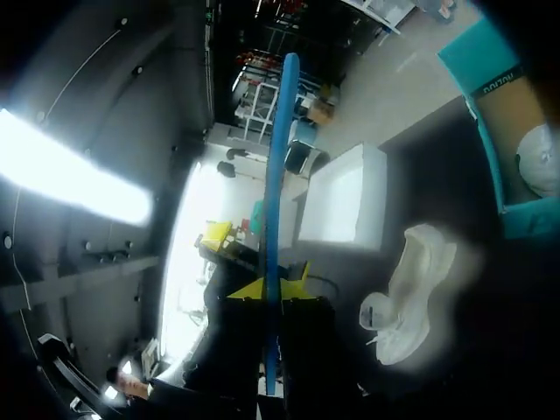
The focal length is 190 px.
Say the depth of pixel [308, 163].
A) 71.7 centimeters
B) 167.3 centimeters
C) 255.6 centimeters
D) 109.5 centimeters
B)

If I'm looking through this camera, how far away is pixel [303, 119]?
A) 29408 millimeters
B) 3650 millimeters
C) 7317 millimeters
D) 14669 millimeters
B)

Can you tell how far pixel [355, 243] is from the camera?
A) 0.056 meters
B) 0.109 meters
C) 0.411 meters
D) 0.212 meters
C)

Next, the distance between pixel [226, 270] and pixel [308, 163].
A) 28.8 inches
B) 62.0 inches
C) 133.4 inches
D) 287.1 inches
B)

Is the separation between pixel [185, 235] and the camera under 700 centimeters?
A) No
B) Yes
B)

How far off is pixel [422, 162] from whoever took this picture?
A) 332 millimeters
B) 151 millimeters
A)

